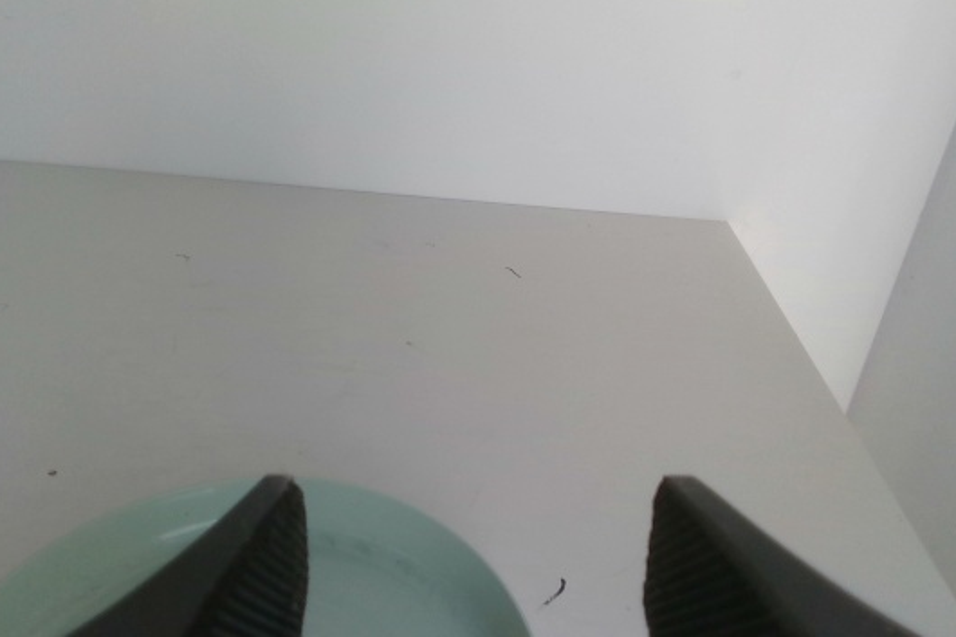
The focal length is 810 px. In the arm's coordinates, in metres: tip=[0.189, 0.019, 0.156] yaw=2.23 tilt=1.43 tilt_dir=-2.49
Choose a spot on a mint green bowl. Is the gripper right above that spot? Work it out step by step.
Mint green bowl: at (401, 581)
Where the gripper would land: below the image
Error right in the image ~ -0.013 m
Error up in the image ~ 0.132 m
Image right, in the arm's axes = (cos(yaw), sin(yaw)) = (cos(2.23), sin(2.23)) = (-0.612, 0.790)
Image up, in the arm's axes = (-sin(yaw), cos(yaw)) = (-0.790, -0.612)
Move = error right * image right + error up * image up = -0.013 * (-0.612, 0.790) + 0.132 * (-0.790, -0.612) = (-0.096, -0.091) m
New position = tip + move = (0.189, 0.019) + (-0.096, -0.091) = (0.093, -0.072) m
Length of the move = sqrt((-0.096)**2 + (-0.091)**2) = 0.132 m
Lined up (within 0.02 m)? 0.132 >= 0.02, so no
